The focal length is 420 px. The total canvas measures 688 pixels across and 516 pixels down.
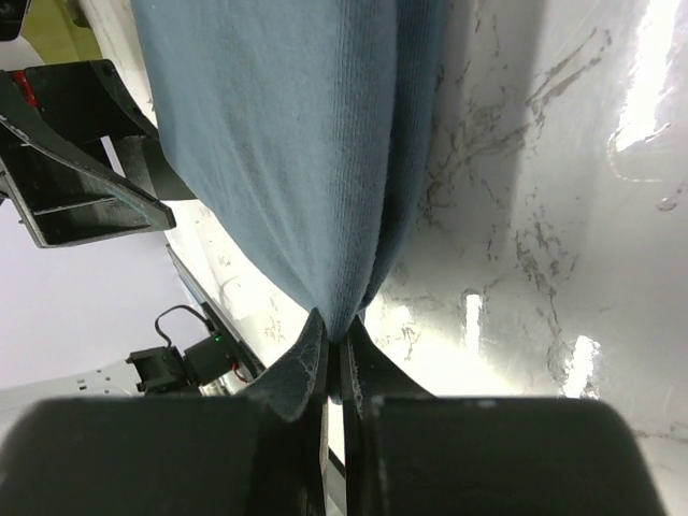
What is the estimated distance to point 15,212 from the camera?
2.237 feet

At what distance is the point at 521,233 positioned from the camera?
0.101 metres

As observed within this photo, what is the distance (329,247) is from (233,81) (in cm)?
8.2

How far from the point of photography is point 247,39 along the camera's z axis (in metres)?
0.134

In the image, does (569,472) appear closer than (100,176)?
Yes

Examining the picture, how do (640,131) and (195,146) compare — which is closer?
(640,131)

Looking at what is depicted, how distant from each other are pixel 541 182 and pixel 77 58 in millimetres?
536

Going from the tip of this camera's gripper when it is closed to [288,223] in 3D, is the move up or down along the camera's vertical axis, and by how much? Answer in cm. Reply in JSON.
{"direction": "up", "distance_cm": 3.4}

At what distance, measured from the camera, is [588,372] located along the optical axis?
0.337 feet

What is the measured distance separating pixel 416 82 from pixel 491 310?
0.067 metres

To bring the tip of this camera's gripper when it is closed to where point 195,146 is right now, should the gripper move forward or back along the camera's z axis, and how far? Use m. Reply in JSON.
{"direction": "forward", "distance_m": 0.075}

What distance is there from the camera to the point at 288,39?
4.35 inches

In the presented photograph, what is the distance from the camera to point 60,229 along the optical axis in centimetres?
25.9

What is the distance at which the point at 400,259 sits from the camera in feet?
0.495

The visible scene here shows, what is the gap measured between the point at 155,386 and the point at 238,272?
10.71 inches

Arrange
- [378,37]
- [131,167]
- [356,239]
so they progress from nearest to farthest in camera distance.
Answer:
1. [378,37]
2. [356,239]
3. [131,167]

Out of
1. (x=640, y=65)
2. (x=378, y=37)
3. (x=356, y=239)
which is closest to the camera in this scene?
(x=640, y=65)

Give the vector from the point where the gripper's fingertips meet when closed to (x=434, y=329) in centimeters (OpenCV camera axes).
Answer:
(3.6, 0.5, 0.4)

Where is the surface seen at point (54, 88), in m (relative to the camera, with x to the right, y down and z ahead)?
(-0.184, -0.109, 0.266)

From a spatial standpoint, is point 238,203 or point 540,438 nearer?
point 540,438

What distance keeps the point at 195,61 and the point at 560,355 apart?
0.177 metres

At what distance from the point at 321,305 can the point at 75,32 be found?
1.632 ft

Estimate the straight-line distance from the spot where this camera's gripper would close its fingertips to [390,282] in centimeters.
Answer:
2.8

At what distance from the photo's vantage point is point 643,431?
0.097m

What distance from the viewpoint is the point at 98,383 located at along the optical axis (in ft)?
1.702

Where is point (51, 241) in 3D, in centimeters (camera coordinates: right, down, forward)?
(-17.8, -1.1, 25.5)

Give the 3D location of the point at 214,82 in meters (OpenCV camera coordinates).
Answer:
(-0.052, -0.072, 0.169)
